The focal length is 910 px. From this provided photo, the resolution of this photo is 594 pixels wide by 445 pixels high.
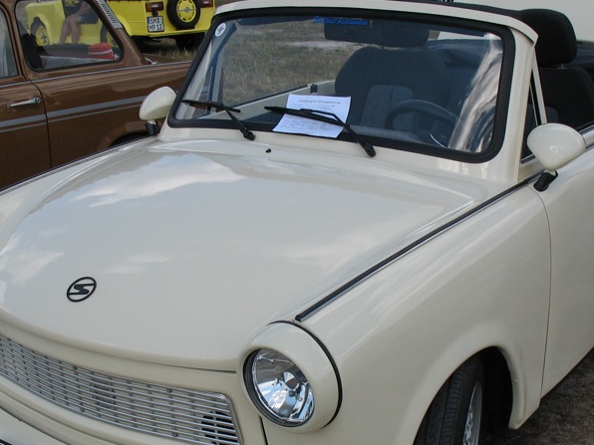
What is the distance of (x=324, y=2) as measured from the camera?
3.59 m

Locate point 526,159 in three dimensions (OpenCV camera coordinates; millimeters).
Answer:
(794, -216, 3147)

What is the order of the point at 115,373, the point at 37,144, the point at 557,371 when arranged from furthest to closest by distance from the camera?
1. the point at 37,144
2. the point at 557,371
3. the point at 115,373

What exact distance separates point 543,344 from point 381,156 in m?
0.86

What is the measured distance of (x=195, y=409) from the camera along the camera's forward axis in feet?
7.67

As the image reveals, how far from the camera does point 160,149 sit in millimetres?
3653

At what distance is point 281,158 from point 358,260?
2.88 ft

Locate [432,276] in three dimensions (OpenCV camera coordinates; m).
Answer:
(0.37, 0.15, 2.46)

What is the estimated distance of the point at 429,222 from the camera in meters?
2.78

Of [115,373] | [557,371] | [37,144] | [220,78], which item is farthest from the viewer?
[37,144]

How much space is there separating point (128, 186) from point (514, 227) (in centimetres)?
133

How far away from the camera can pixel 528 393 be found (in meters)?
2.92

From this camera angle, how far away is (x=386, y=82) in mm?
3351

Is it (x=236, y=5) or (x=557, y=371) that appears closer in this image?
(x=557, y=371)

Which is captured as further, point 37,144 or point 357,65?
point 37,144

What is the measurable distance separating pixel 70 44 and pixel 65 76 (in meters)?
0.39

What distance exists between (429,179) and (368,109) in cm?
44

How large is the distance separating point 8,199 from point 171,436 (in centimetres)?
133

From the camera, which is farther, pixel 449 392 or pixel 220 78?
pixel 220 78

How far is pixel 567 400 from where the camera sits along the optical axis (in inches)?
148

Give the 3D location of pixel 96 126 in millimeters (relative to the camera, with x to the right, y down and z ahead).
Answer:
(-1236, -586, 5690)

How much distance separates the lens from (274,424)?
7.26 feet

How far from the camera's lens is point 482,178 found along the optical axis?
3.07 meters
